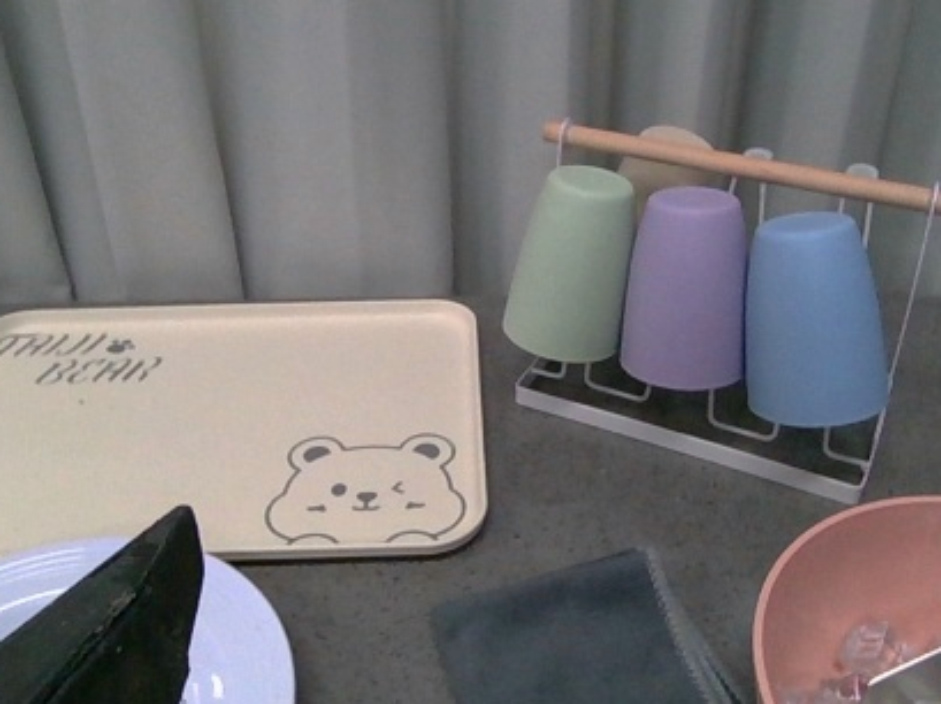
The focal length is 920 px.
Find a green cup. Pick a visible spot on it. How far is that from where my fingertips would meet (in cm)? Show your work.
Where the fingertips would meet: pixel (556, 530), depth ≈ 10.0 cm
Green cup: pixel (562, 314), depth ≈ 57.4 cm
Ahead = object depth - fingertip depth = 57.4 - 10.0 = 47.4 cm
Right of the fingertips ≈ 4.0 cm
Down from the fingertips ≈ -2.9 cm
Total distance = √(ahead² + right² + down²) = √(47.4² + 4.0² + (-2.9)²) = 47.7 cm
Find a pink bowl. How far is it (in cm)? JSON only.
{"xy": [868, 564], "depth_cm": 40.4}
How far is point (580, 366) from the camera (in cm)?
65.8
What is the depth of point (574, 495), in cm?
55.5
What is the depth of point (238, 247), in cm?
75.3
